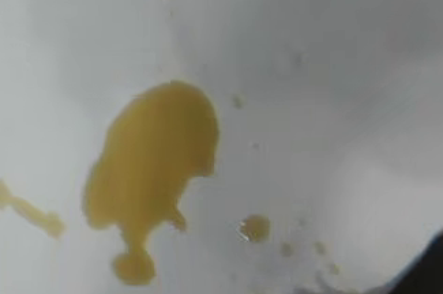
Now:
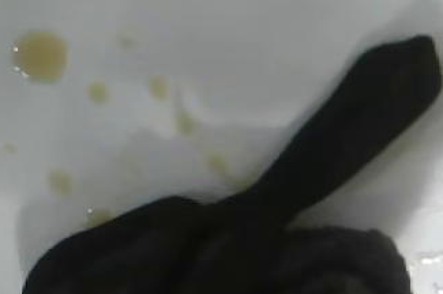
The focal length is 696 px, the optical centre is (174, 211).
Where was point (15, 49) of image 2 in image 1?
[242, 224]
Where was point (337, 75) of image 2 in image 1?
[424, 247]
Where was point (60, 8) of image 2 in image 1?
[268, 204]
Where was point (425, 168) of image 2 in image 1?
out of view
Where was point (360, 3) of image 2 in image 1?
[436, 208]
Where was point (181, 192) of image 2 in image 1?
out of view
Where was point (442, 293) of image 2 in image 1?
out of view
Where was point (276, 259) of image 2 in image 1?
out of view
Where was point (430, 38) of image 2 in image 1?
out of view
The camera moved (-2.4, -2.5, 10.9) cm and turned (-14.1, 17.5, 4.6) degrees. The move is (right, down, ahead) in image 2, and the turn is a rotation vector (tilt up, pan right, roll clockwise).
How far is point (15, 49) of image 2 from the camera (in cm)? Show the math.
In image 1: (242, 224)
Lens distortion: small
Without the rotation = (242, 224) rotated by (14.1, -17.5, -4.6) degrees = (19, 50)
Parallax in x = 19 - 15 = 4 px, too small to triangulate
Depth ≈ 14.6 cm
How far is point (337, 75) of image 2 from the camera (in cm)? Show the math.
In image 1: (424, 247)
Lens distortion: small
Without the rotation = (424, 247) rotated by (14.1, -17.5, -4.6) degrees = (198, 65)
Parallax in x = 198 - 337 = -139 px
Pixels from centre = 198 - 174 = 24 px
Depth = (focal length · move right - pixels from centre · move ahead) / parallax = (696 · (-2.4) - 24 · 10.9) / (-139) = (-1670.4 - 261.6) / (-139) = -1932 / (-139) = 13.9 cm
